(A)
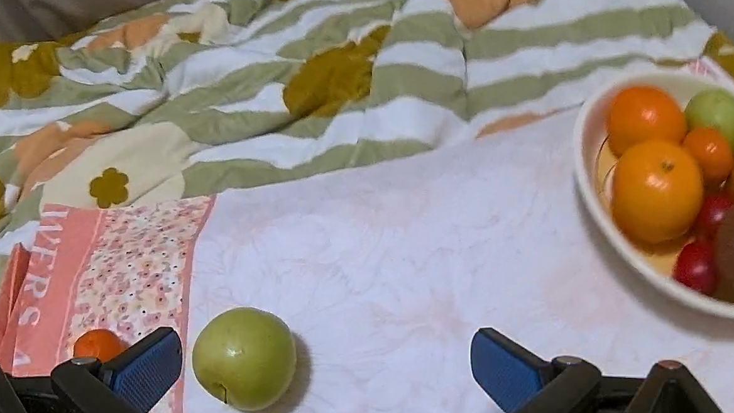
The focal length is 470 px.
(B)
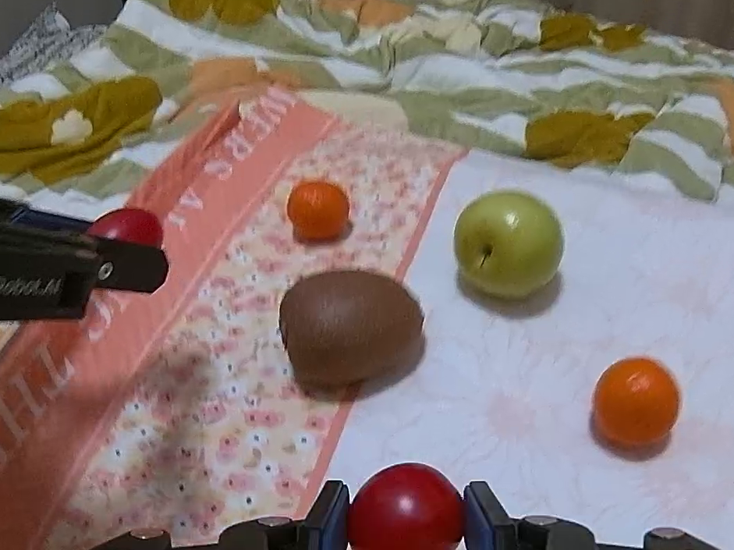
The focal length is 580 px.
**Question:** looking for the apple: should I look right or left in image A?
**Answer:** left

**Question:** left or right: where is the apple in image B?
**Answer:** right

